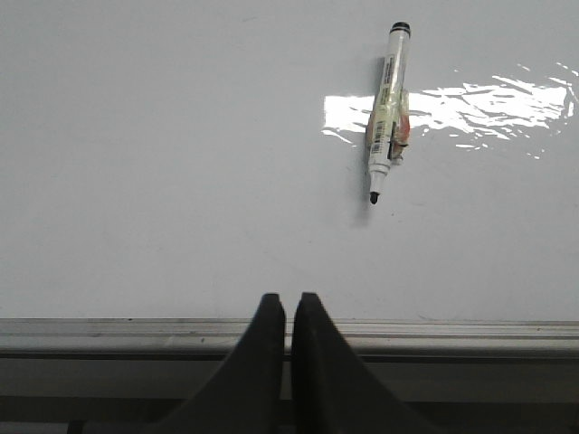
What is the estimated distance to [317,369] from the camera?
0.078 meters

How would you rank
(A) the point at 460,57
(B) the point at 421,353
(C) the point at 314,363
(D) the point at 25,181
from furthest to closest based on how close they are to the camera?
(A) the point at 460,57
(D) the point at 25,181
(B) the point at 421,353
(C) the point at 314,363

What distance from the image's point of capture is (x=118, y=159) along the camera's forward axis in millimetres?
325

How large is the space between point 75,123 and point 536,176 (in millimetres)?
334

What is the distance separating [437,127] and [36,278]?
0.297 m

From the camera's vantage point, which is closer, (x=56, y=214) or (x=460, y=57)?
(x=56, y=214)

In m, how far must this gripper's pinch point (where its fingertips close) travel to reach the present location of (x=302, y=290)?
0.181

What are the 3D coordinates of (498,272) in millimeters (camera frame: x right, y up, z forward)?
(137, -48, 295)

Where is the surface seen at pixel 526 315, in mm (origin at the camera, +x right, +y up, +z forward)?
(151, -74, 287)

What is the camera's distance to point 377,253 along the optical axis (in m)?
0.300

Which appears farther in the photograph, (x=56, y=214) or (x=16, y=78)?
(x=16, y=78)

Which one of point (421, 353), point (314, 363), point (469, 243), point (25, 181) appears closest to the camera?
point (314, 363)

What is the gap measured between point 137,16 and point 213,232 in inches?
7.53

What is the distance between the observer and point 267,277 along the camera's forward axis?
0.298 metres

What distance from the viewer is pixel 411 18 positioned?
13.97 inches

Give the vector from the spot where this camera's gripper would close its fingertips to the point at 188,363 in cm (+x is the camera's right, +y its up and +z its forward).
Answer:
(-6.3, -7.0, 16.5)

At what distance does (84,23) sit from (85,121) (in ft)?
0.286

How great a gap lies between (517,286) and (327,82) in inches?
7.63

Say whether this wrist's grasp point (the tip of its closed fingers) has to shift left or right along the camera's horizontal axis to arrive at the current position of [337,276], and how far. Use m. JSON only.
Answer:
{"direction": "right", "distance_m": 0.032}

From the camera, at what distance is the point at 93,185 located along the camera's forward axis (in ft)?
1.048

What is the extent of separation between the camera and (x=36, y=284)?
29.9cm

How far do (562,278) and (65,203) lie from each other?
33.9 centimetres

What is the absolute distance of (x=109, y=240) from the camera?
12.10 inches

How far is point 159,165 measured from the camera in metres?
0.323

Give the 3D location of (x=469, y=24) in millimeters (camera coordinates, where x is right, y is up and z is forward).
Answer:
(140, 136, 351)

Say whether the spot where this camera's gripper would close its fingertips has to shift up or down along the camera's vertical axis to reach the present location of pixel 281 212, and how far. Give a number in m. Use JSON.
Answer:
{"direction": "up", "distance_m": 0.024}

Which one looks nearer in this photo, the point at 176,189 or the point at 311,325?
the point at 311,325
